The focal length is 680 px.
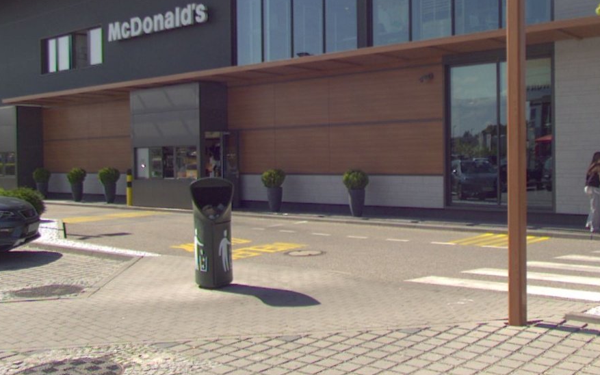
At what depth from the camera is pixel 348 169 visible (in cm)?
1826

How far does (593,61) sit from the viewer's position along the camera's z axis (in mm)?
13772

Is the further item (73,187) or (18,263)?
(73,187)

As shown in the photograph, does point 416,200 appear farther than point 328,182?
No

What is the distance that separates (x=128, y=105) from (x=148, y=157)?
324cm

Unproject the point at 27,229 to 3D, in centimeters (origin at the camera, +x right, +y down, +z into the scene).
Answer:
(-461, 68, 1188)

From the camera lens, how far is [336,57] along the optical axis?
16313 mm

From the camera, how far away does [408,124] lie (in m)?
16.9

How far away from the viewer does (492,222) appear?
15.5m

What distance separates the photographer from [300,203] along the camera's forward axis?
19475mm

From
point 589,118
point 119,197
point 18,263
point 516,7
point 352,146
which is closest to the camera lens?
point 516,7

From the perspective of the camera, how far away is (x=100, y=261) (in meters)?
11.7

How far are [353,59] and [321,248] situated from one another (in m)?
5.63

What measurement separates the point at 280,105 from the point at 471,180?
914 cm

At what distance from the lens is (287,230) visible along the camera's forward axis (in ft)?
52.3

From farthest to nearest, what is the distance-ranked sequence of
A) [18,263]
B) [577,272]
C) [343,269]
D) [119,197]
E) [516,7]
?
[119,197] → [18,263] → [343,269] → [577,272] → [516,7]

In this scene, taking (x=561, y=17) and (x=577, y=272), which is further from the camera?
(x=561, y=17)

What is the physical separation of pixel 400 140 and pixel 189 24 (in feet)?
29.0

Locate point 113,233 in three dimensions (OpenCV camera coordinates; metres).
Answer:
(-4.32, 1.04, 16.22)

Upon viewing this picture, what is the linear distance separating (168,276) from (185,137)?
12.0m

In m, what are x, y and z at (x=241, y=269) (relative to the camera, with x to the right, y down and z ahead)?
(-0.85, 1.16, 10.10)

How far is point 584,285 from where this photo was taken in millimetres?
8096

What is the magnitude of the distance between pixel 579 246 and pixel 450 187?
4570mm
